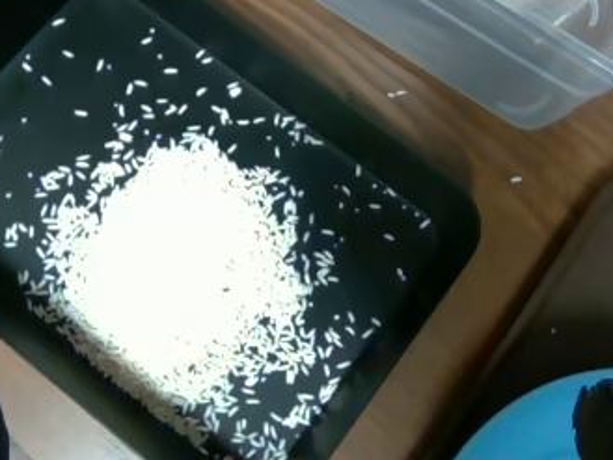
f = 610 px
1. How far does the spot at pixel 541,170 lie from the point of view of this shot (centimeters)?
About 34.2 cm.
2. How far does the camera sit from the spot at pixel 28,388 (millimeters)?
About 302 mm.
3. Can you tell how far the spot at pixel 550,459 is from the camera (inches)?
About 12.0 in.
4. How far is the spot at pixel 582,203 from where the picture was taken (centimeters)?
About 34.0 cm.
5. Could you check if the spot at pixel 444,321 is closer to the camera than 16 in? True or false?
True.
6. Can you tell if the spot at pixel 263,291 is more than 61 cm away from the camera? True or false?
False.
